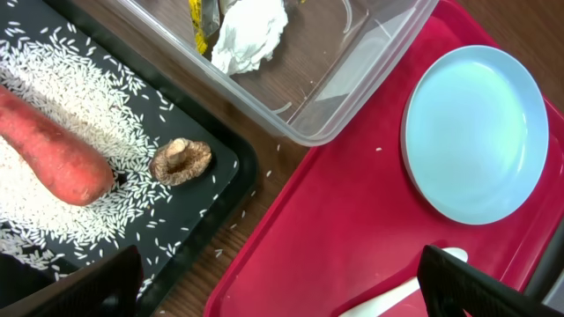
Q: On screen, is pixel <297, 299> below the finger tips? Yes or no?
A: Yes
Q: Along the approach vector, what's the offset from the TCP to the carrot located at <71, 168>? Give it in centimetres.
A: 9.4
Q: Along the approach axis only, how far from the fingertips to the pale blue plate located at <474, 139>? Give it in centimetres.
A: 22.2
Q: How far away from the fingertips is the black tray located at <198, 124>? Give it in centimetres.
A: 17.5
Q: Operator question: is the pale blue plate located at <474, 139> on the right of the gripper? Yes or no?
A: Yes
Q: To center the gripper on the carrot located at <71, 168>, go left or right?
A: left
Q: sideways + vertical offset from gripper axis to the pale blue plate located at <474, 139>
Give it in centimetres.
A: 21.3 right; 4.7 down
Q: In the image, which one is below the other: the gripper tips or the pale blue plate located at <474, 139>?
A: The gripper tips
